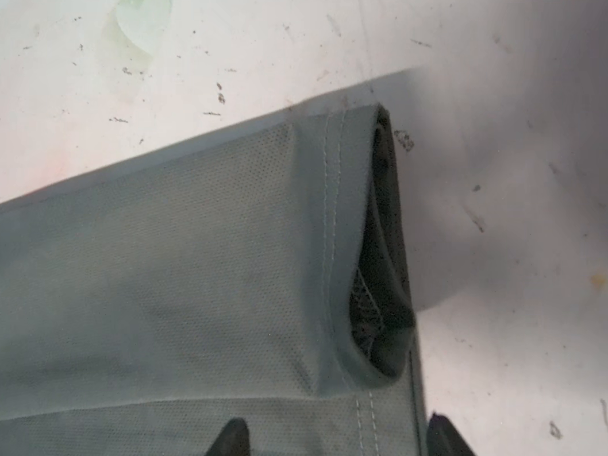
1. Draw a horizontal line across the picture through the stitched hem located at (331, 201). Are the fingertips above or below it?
below
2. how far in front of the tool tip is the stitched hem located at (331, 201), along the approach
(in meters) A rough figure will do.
0.05
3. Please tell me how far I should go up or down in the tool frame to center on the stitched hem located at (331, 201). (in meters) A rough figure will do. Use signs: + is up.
0.03
